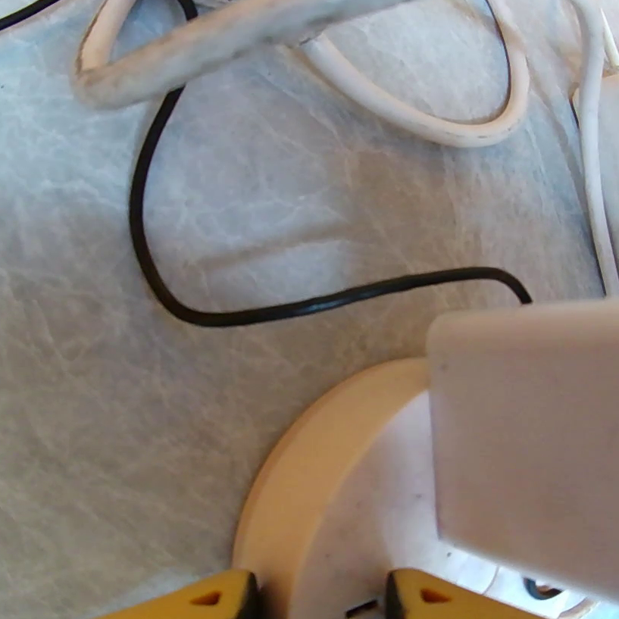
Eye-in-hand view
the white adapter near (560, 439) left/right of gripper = Right.
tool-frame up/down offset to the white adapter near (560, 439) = Up 4 centimetres.
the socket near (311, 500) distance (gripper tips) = 2 centimetres.
